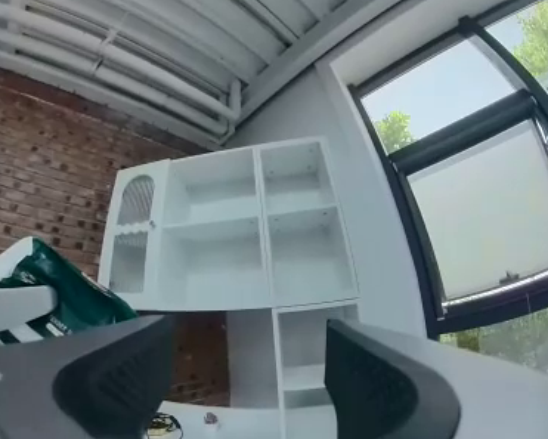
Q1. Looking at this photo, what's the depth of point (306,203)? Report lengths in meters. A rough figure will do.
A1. 1.05 m.

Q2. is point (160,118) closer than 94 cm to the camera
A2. No.

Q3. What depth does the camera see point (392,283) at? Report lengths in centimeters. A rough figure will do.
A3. 81 cm.

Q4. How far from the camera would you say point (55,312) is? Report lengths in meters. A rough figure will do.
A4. 0.14 m.

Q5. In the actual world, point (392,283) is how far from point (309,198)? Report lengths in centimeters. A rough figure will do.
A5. 52 cm.

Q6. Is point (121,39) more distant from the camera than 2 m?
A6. No.

